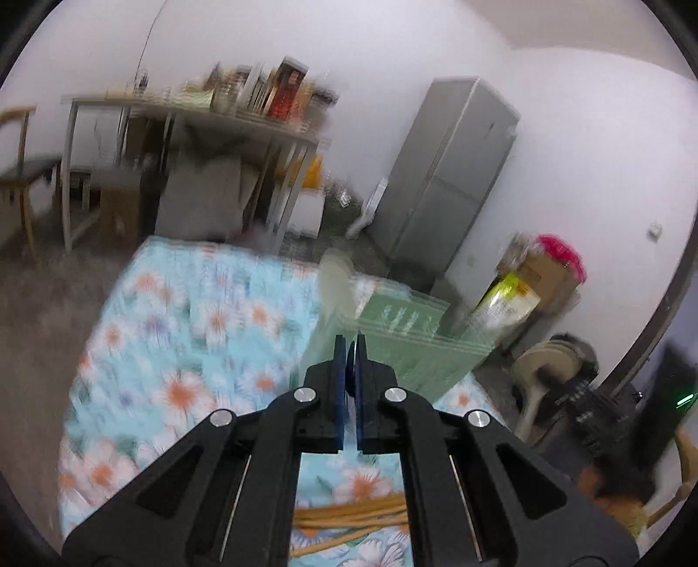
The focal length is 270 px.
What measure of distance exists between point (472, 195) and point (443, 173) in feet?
1.223

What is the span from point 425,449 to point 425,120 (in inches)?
91.71

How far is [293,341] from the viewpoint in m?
0.337

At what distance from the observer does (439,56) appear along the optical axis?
170.4 cm

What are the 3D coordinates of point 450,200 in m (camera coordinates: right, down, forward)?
(0.765, -0.594, 1.897)

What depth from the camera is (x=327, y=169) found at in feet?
6.963

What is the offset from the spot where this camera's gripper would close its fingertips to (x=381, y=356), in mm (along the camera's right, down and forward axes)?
(28, 36, 104)

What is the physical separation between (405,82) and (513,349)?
2294 mm

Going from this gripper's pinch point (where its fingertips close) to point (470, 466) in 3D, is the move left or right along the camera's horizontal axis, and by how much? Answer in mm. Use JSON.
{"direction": "right", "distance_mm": 34}

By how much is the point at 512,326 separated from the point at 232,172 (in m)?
1.740

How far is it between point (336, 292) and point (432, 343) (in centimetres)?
10.4

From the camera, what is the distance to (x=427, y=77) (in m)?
1.822

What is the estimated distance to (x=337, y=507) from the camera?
0.175 meters

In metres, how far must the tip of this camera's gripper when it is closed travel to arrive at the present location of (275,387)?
0.184

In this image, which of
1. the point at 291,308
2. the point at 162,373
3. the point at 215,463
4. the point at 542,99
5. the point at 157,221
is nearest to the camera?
the point at 215,463

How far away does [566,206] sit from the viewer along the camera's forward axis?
137.5 cm

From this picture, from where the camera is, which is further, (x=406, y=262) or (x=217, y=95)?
(x=406, y=262)

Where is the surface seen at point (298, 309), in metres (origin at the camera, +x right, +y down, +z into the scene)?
(-0.078, 0.046, 0.390)

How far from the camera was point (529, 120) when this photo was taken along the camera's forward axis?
1649 millimetres

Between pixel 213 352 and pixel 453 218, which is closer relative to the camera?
pixel 213 352

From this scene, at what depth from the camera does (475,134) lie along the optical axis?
1.618 m

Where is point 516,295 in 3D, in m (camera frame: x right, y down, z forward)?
(0.927, 0.100, 1.299)

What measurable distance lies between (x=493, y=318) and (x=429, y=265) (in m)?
0.972

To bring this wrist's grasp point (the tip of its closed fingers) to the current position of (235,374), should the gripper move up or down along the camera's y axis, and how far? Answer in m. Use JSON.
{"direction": "down", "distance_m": 0.067}

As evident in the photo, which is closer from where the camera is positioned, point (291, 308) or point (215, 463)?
point (215, 463)

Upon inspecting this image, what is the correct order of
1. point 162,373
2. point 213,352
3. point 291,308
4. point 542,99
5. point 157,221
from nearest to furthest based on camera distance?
point 162,373
point 213,352
point 291,308
point 157,221
point 542,99

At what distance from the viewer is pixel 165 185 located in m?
1.020
